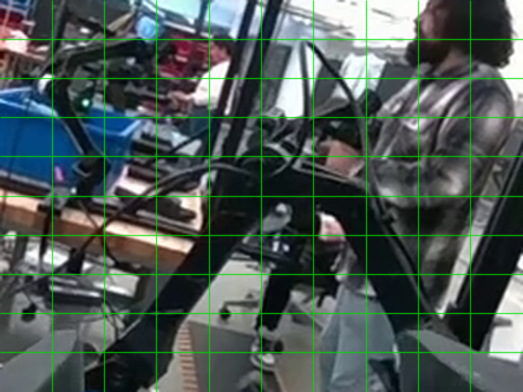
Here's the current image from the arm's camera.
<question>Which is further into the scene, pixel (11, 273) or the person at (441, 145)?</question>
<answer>pixel (11, 273)</answer>
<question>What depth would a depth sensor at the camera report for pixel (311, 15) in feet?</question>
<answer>17.1 ft</answer>
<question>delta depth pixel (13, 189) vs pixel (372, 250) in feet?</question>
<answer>3.7 ft</answer>
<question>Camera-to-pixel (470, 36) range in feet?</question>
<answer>6.0 ft</answer>
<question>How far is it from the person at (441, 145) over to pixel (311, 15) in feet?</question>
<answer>12.2 ft</answer>
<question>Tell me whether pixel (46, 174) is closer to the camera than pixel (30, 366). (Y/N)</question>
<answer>N</answer>
